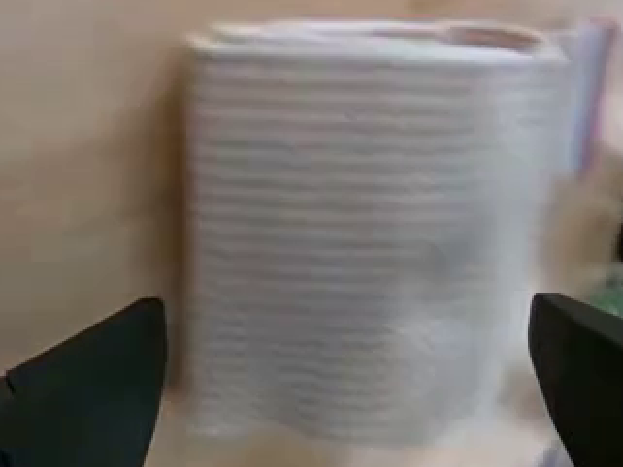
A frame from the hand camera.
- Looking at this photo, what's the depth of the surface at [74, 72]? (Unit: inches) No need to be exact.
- 4 in or so.
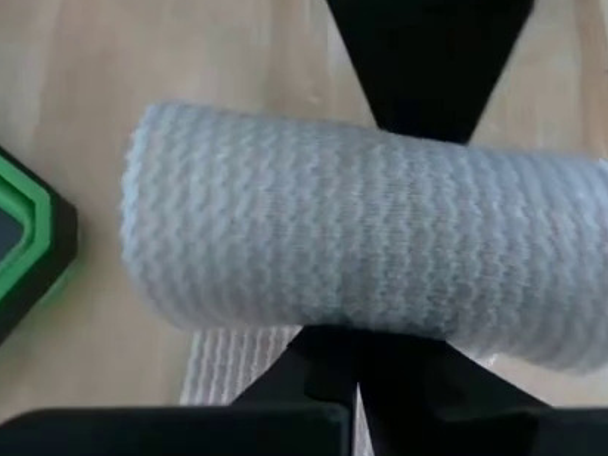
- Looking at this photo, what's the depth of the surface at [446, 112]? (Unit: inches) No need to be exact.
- 3 in or so.
